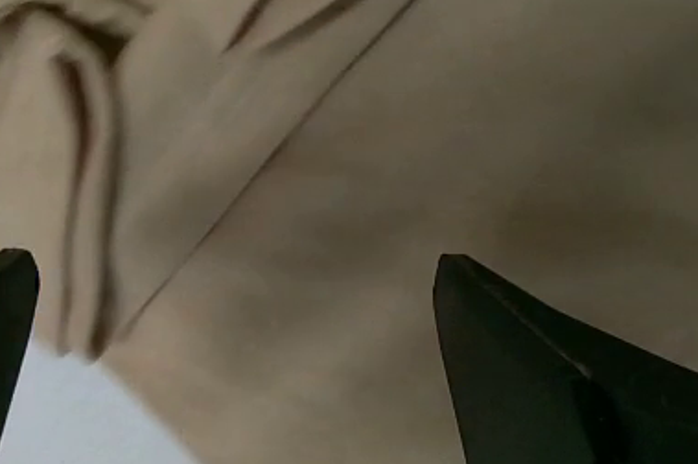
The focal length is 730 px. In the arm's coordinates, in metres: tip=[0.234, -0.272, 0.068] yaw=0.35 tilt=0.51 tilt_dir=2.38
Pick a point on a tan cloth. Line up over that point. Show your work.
Tan cloth: pixel (511, 70)
Where the gripper would land: (281, 178)
Offset right in the image ≈ 0.054 m
Offset up in the image ≈ 0.034 m
Image right, in the arm's axes = (cos(yaw), sin(yaw)) = (cos(0.35), sin(0.35)) = (0.939, 0.343)
Image up, in the arm's axes = (-sin(yaw), cos(yaw)) = (-0.343, 0.939)
Move = offset right * image right + offset up * image up = 0.054 * (0.939, 0.343) + 0.034 * (-0.343, 0.939) = (0.039, 0.050) m
New position = tip + move = (0.234, -0.272) + (0.039, 0.050) = (0.273, -0.222) m
Length of the move = sqrt(0.039^2 + 0.050^2) = 0.063 m
Lined up before moving (within 0.02 m)? 0.063 >= 0.02, so no
